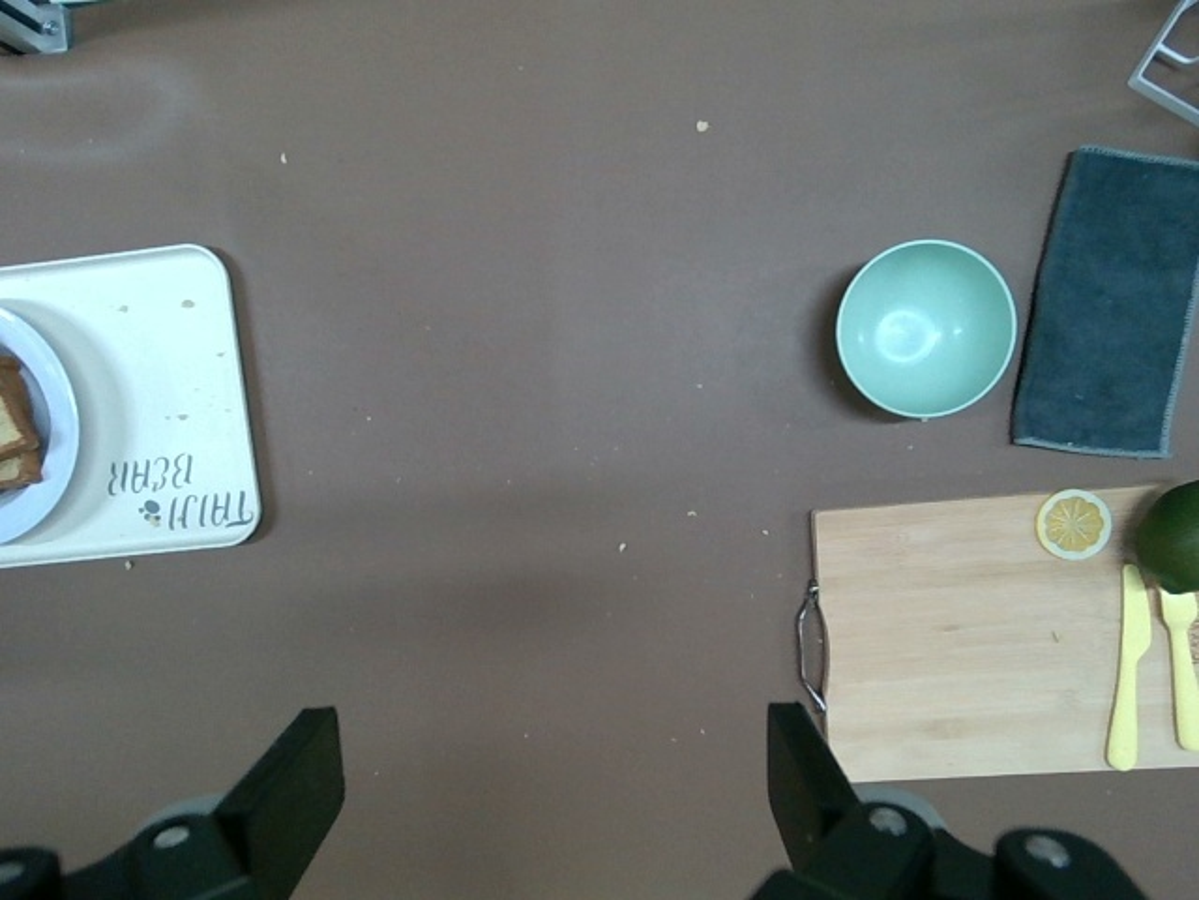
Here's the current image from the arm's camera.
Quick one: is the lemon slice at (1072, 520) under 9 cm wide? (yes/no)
Yes.
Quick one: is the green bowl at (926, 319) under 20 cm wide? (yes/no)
Yes.
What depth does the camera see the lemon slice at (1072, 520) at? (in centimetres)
58.7 cm.
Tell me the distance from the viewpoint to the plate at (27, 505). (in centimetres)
64.8 cm.
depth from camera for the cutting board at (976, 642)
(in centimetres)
60.2 cm.
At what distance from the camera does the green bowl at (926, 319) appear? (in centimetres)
58.4 cm.
